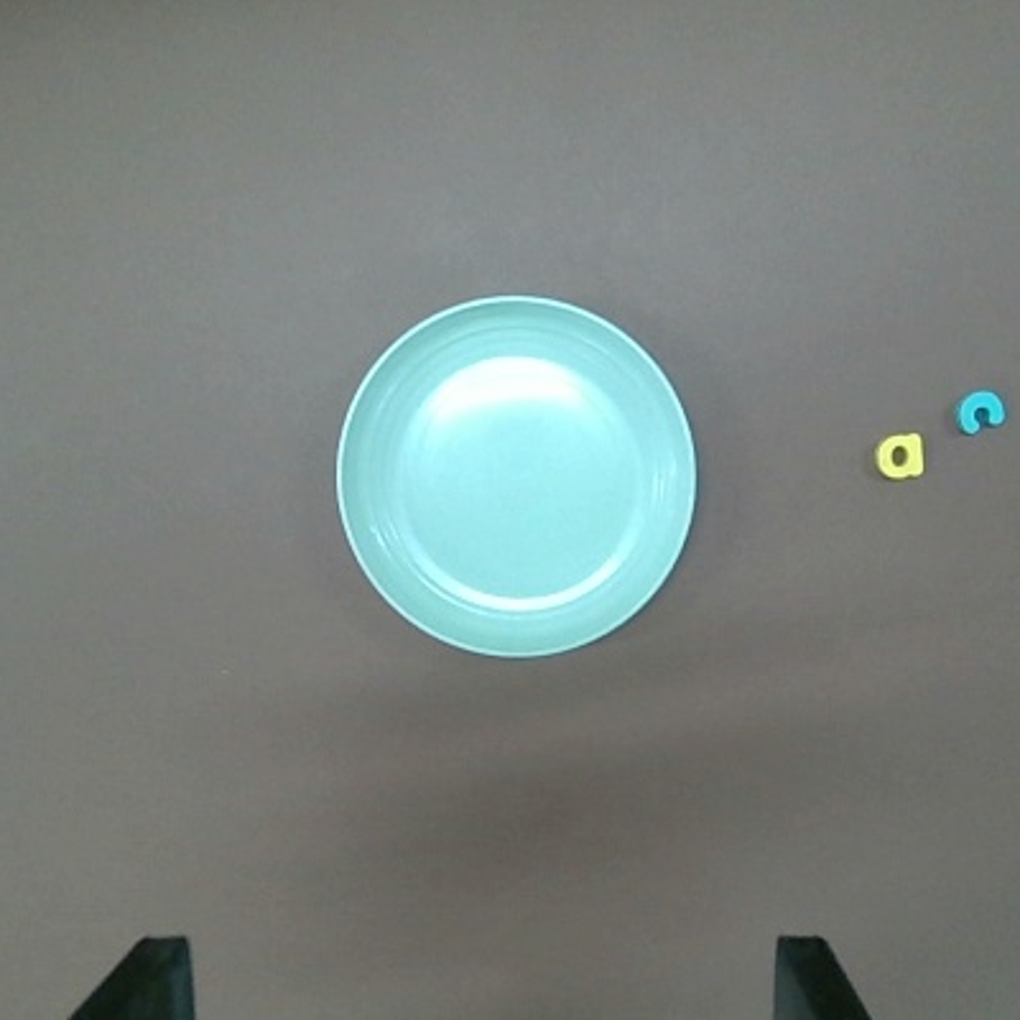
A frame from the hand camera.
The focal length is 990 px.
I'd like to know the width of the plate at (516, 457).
19.8 cm

